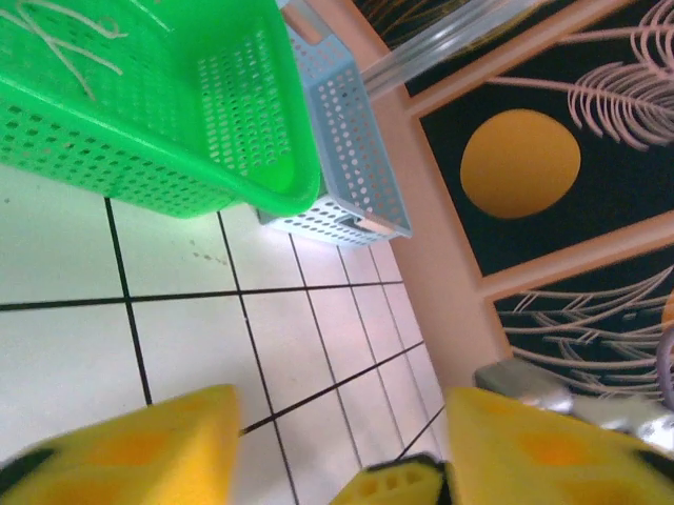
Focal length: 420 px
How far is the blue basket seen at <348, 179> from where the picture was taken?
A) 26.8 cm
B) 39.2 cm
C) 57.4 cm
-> C
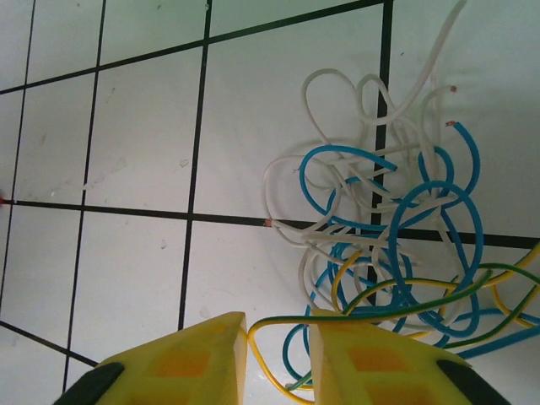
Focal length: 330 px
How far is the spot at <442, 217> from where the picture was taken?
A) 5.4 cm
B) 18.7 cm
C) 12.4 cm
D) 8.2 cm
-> C
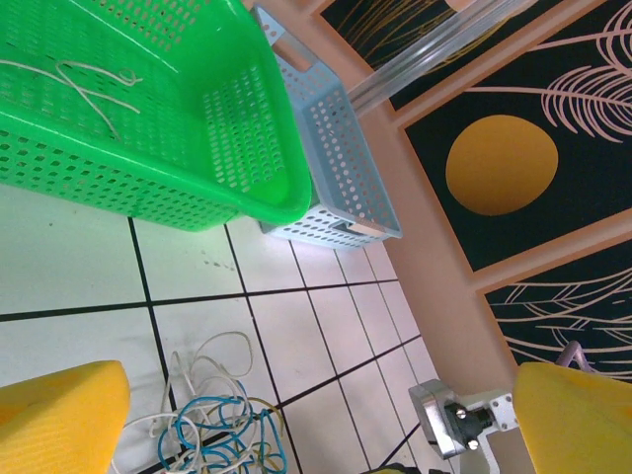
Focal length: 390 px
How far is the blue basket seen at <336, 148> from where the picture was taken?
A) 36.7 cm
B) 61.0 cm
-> B
